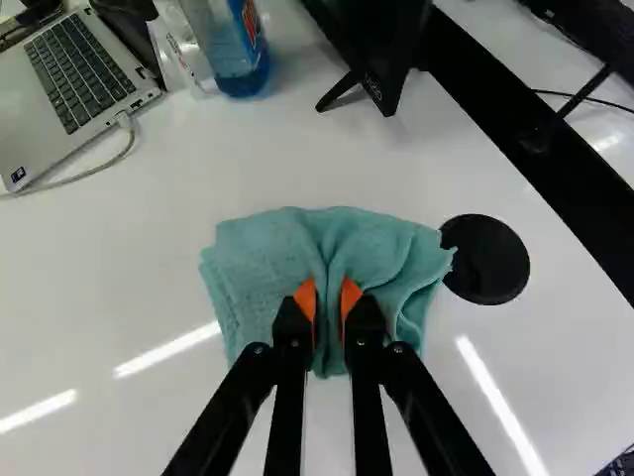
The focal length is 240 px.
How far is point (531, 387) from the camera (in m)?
0.186
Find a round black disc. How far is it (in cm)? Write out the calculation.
Location: (485, 260)
Edge pixels: (482, 215), (489, 305)
Size in pixels = √((489 − 482)² + (305 − 215)²) = 90 px
True size ≈ 8.8 cm
Depth = focal length × true size ÷ size in pixels = 240 × 8.8 ÷ 90 = 23.5 cm
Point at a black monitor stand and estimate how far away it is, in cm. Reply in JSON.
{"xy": [382, 60], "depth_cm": 19.9}
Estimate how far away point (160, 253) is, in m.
0.239
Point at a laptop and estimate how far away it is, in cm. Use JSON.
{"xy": [84, 74], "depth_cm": 31.2}
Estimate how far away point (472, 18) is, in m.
0.322
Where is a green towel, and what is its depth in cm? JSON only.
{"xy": [263, 260], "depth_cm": 20.4}
